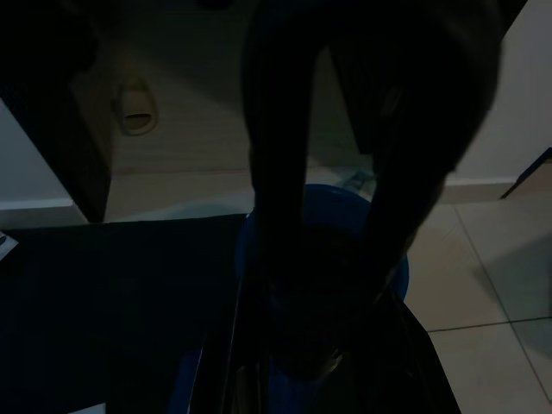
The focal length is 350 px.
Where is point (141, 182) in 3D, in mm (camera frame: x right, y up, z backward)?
(-338, 54, -885)

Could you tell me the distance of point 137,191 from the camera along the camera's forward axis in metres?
0.869

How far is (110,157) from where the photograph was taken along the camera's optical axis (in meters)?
0.921

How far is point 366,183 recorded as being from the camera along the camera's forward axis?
932mm

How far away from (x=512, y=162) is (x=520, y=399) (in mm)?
513

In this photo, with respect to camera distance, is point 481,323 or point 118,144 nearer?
point 481,323

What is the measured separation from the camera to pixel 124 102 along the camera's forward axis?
965mm

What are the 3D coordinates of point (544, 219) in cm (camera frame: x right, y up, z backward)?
(72.9, -4.2, -93.2)

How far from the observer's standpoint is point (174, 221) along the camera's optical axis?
0.829 m

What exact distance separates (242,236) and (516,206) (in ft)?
2.718

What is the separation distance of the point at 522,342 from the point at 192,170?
86.3 cm

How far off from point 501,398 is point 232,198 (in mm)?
709

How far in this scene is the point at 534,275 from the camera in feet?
2.755

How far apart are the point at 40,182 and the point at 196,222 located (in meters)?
0.322

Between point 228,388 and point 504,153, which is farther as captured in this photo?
point 504,153

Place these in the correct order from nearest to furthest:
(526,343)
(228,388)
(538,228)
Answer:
(228,388) < (526,343) < (538,228)

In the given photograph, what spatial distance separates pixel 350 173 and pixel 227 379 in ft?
3.023

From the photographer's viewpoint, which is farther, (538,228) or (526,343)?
(538,228)

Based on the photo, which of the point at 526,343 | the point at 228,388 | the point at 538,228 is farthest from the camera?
the point at 538,228

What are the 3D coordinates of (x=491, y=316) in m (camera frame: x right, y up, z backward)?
(0.488, -0.254, -0.779)

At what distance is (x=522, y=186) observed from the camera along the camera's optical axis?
993 mm

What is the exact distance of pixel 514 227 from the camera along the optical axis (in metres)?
0.911

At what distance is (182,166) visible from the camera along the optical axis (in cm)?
92.3
